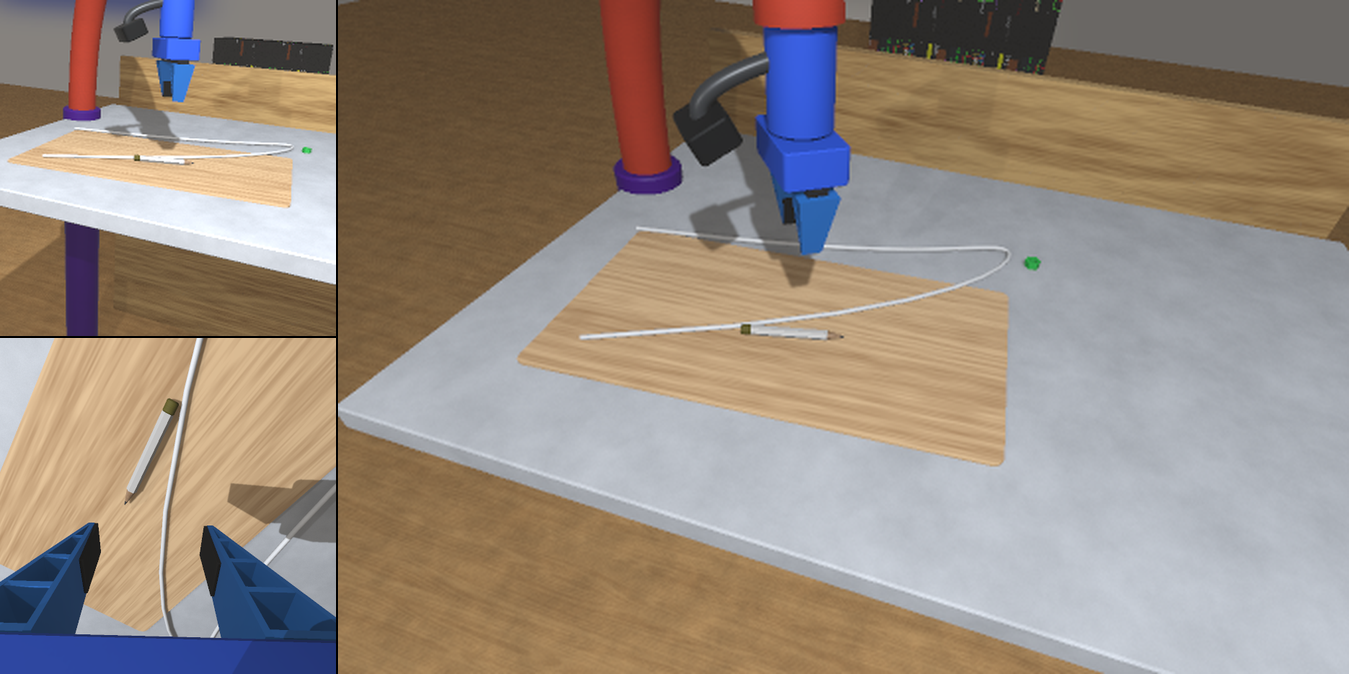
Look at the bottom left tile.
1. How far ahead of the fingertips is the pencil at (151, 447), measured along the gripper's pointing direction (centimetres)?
9.8 centimetres.
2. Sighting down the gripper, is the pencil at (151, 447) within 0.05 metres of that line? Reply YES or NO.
YES.
